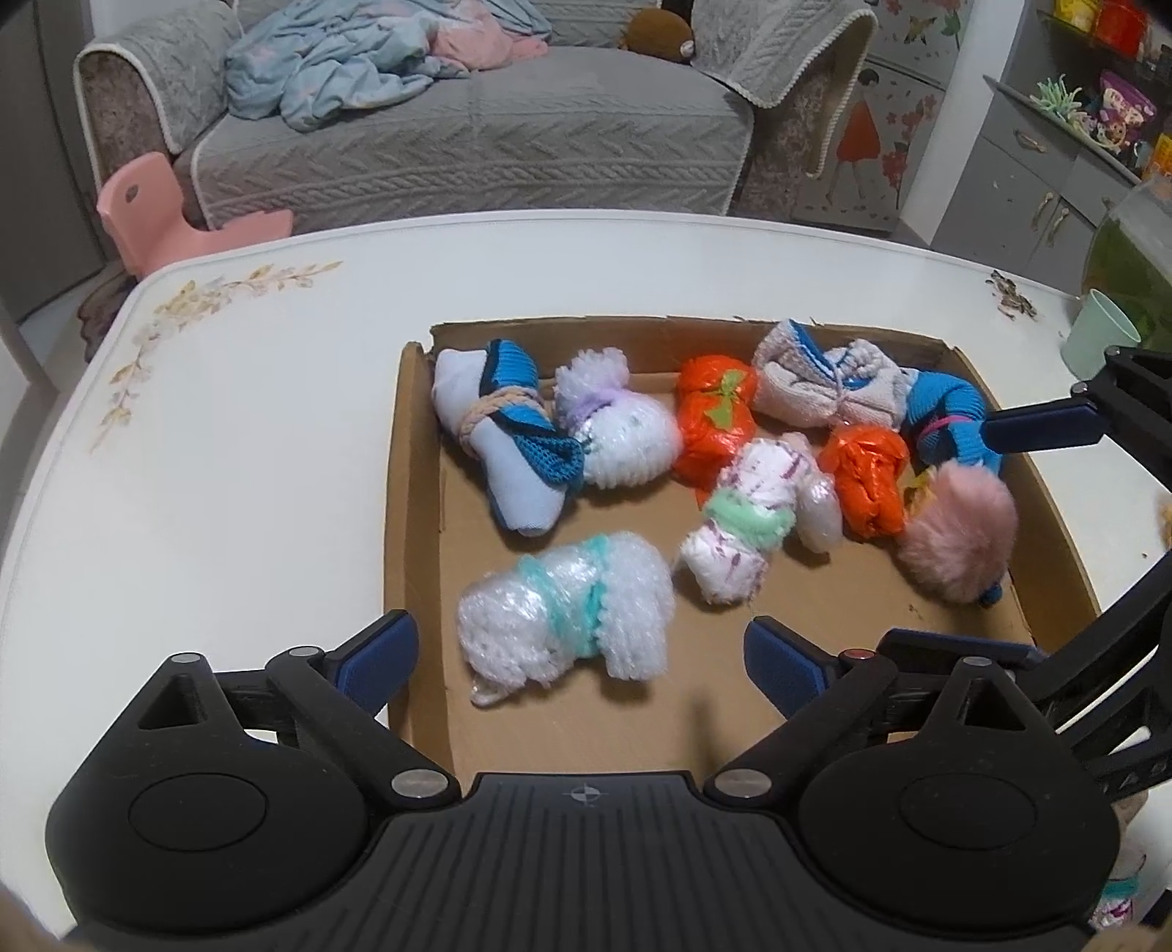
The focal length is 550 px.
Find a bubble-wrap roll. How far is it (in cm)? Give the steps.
Pixel: (565, 612)
Edge pixels: (457, 633), (675, 600)
Size in pixels = sqrt((675 - 457)**2 + (633 - 600)**2) = 220 px
True size ~ 7.2 cm
Distance from the camera = focal length * true size / size in pixels = 550 * 7.2 / 220 = 18.0 cm
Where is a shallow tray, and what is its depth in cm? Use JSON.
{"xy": [410, 467], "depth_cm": 19.2}
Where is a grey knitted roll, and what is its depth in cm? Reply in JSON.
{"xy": [819, 380], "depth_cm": 24.8}
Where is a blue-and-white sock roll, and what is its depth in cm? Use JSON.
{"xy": [497, 438], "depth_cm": 21.1}
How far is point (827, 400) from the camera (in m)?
0.248
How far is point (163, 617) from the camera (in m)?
0.193
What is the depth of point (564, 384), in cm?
23.1
